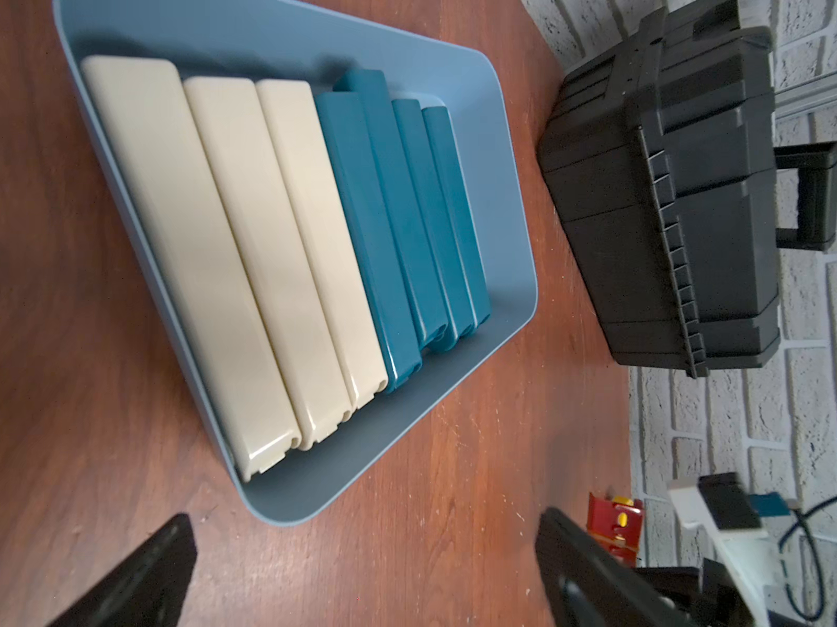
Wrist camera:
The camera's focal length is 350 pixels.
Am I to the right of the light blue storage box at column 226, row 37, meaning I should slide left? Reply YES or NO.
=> YES.
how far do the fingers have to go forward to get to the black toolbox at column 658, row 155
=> 30.5 centimetres.
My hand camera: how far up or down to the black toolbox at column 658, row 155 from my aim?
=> Up 6.7 centimetres.
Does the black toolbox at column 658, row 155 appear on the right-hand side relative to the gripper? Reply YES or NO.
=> YES.
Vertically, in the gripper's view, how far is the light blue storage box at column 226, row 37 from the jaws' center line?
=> Up 12.1 centimetres.
